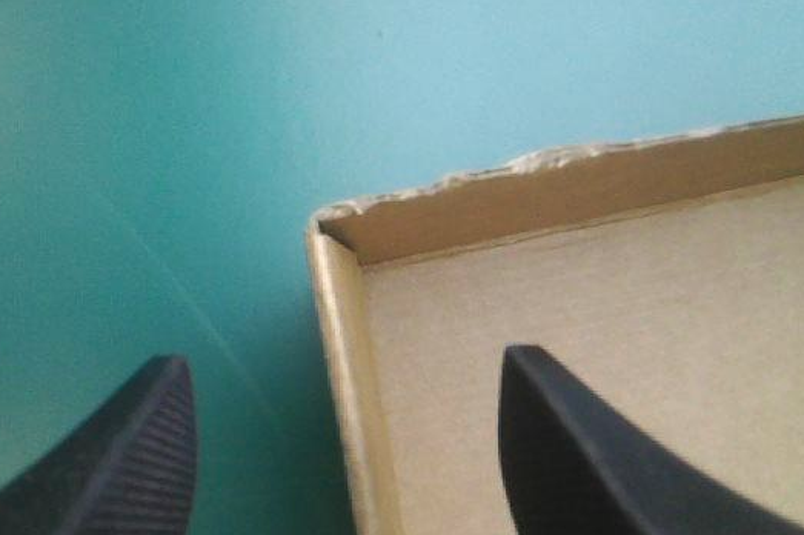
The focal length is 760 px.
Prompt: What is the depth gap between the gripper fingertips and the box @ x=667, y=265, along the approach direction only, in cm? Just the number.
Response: 8.7

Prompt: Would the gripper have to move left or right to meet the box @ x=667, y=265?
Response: right

